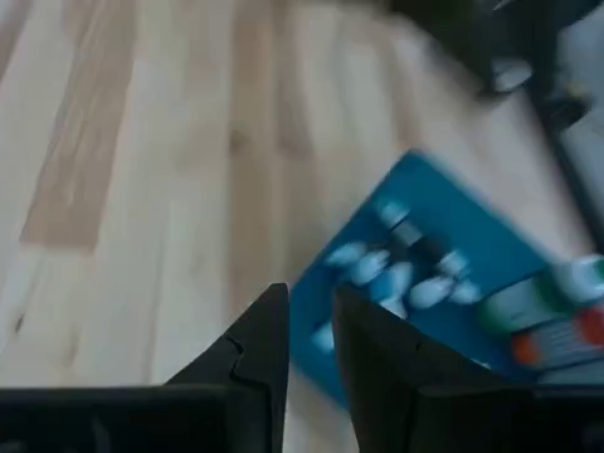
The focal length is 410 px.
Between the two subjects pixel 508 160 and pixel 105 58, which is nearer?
pixel 105 58

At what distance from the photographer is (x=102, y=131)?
307 millimetres

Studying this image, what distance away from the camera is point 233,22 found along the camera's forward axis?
0.43 meters

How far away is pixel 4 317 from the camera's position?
0.732 feet

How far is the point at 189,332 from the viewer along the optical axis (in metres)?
0.26

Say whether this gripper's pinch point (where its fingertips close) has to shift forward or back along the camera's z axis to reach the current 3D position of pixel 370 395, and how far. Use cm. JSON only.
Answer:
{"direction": "back", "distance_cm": 3.2}

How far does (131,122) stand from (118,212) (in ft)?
0.28

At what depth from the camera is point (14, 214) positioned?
25.3 cm

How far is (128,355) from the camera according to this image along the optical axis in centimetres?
24.0

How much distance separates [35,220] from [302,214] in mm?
196

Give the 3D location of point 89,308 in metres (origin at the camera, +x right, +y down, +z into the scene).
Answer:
(-0.132, 0.051, 0.244)

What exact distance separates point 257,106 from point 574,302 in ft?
0.97

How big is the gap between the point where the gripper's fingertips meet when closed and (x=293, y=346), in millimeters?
156

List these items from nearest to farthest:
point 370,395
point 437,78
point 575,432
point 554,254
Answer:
point 575,432
point 370,395
point 554,254
point 437,78

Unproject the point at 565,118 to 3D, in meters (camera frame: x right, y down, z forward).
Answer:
(0.349, -0.143, 0.569)

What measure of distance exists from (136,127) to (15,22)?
143 millimetres

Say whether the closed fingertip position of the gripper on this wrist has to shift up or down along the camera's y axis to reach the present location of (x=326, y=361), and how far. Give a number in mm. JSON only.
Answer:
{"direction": "down", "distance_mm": 59}

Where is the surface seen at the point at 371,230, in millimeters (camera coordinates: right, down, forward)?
(58, 4, 352)

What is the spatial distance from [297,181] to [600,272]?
22.3 cm

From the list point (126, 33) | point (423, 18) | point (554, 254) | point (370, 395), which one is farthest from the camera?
point (554, 254)

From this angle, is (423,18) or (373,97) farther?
(373,97)

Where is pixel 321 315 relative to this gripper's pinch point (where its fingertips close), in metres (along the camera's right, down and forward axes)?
(0.011, 0.043, 0.182)

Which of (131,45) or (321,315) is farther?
(131,45)

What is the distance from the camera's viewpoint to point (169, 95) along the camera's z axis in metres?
0.35

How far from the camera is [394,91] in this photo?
1.569 ft

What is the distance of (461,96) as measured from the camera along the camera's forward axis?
527 mm

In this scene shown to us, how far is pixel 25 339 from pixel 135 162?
0.473 ft
